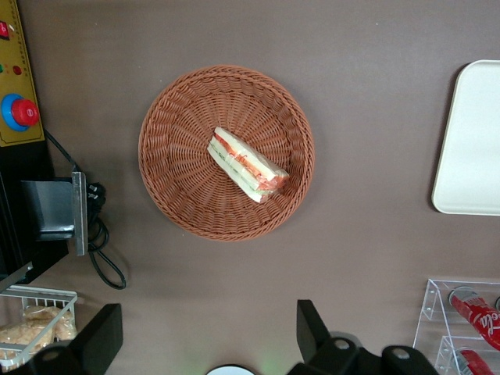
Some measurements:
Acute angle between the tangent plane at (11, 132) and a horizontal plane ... 88°
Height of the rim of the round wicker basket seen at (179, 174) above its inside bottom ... 5.1 cm
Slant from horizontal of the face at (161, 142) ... 56°
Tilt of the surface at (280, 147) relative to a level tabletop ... 2°
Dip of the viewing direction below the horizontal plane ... 75°
